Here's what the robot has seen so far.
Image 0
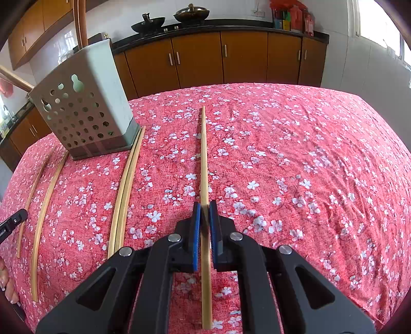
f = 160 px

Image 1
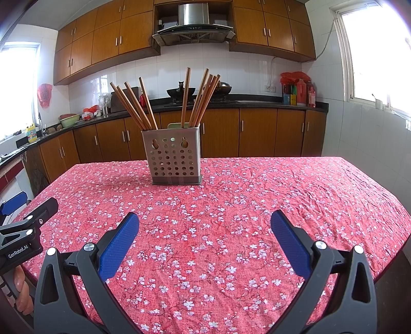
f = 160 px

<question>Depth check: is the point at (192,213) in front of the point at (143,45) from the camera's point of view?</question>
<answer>Yes</answer>
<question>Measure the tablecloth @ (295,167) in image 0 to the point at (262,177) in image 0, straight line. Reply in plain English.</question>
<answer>Going straight from the tablecloth @ (295,167) in image 0 to the point at (262,177) in image 0 covers 0.041 metres.</answer>
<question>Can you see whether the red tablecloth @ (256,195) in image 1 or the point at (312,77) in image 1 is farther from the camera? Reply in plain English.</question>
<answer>Between the red tablecloth @ (256,195) in image 1 and the point at (312,77) in image 1, the object deeper in the scene is the point at (312,77) in image 1.</answer>
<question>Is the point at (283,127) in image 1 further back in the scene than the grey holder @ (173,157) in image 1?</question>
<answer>Yes</answer>
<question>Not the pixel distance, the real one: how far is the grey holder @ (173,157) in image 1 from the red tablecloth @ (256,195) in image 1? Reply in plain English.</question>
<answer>Between the grey holder @ (173,157) in image 1 and the red tablecloth @ (256,195) in image 1, the distance is 0.206 metres.</answer>
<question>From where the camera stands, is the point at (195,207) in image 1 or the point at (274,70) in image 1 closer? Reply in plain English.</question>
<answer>Checking the point at (195,207) in image 1 against the point at (274,70) in image 1, the one with less depth is the point at (195,207) in image 1.</answer>
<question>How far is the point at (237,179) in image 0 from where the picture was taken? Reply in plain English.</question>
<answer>The point at (237,179) in image 0 appears at a camera distance of 0.144 metres.</answer>
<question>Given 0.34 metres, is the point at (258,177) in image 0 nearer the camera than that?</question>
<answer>Yes</answer>
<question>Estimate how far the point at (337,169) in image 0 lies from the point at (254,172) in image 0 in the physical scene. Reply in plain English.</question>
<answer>The distance from the point at (254,172) in image 0 to the point at (337,169) in image 0 is 0.106 metres.</answer>
